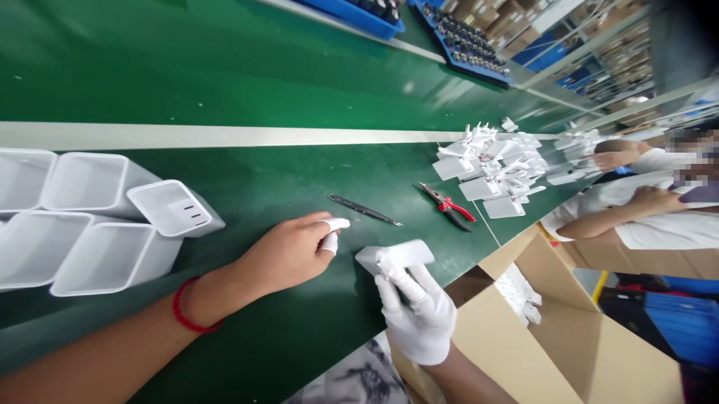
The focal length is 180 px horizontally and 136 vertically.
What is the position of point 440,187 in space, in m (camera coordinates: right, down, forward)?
(0.181, -0.038, 0.377)

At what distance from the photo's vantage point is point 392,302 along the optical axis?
19.1 cm

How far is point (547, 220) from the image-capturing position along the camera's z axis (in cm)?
79.5

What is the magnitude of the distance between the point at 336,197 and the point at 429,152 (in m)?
0.280

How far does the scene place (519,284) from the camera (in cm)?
81.1

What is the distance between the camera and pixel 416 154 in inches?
14.84

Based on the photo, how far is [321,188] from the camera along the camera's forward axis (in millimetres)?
254

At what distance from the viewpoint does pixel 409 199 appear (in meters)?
0.319

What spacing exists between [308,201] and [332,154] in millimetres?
117

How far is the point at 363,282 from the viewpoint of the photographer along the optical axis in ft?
0.770

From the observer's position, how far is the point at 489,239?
375mm

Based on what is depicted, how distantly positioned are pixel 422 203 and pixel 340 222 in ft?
0.619

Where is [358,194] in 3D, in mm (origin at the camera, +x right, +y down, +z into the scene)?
(3, -13, 275)

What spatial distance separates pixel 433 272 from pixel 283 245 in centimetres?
26.7

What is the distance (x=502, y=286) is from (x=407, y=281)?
2.906 ft

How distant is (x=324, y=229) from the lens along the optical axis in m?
0.176

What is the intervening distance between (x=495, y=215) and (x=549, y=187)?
0.515 metres

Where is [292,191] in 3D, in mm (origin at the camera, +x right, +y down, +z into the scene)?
(-86, -16, 236)
